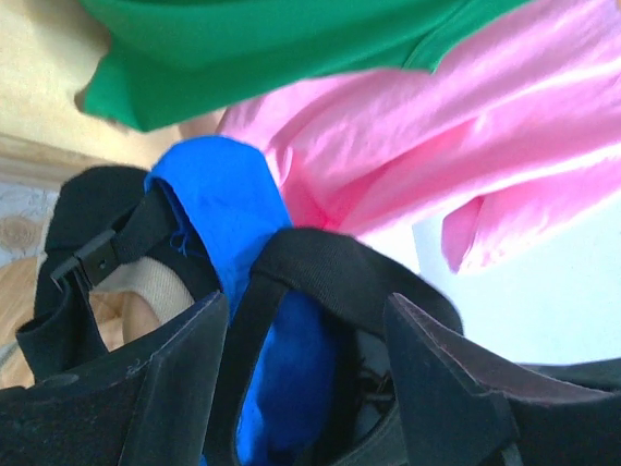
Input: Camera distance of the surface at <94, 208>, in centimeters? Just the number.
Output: 18.8
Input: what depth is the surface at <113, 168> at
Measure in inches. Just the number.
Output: 8.5
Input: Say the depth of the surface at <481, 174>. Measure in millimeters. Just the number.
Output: 399
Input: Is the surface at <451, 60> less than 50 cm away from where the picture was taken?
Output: Yes.
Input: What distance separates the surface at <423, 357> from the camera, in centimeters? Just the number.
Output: 9.7
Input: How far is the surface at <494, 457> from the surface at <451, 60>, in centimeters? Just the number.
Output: 37.1
